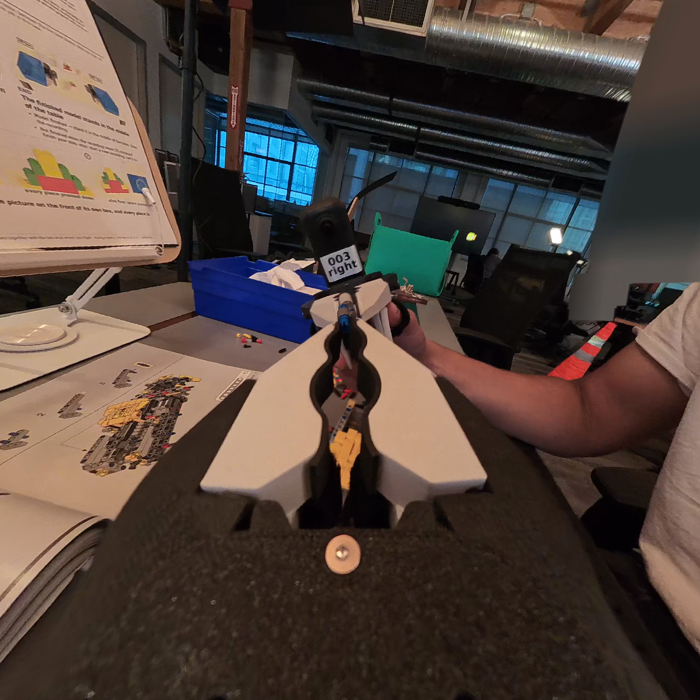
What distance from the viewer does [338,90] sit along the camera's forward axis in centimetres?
478.2

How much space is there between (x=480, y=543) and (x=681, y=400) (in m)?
0.409

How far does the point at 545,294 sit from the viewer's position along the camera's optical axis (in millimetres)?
1089

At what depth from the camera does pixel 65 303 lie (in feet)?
1.429

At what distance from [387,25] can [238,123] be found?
2099 millimetres

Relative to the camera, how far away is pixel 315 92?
492.2 cm

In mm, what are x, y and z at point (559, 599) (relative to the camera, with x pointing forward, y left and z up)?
(45, -32, -38)

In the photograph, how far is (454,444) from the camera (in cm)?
7.4

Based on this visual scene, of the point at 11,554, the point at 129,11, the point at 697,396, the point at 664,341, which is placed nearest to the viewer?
the point at 11,554

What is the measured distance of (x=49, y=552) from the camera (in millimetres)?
153

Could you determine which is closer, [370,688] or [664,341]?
[370,688]

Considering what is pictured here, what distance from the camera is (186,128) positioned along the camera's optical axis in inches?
25.36

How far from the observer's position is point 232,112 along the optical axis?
3.714 metres

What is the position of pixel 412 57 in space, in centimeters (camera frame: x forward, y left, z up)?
(297.0, -63.2, 295.5)

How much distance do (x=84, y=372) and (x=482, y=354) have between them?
1.108 m

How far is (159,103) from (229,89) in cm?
121.5

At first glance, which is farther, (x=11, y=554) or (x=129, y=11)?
(x=129, y=11)
